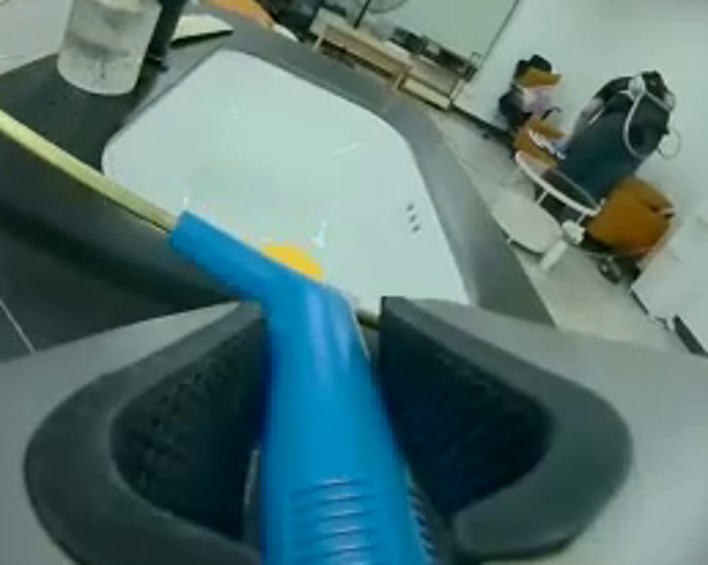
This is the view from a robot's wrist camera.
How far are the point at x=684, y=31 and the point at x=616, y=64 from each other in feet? 3.0 ft.
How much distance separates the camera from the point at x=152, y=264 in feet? 0.7 ft.
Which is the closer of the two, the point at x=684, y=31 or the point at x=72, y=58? The point at x=72, y=58.
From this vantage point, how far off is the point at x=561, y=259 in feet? 9.4 ft.
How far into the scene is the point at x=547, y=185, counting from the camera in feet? 6.9 ft.
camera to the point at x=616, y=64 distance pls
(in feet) 12.9 ft.
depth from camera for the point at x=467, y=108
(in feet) 15.9 ft.
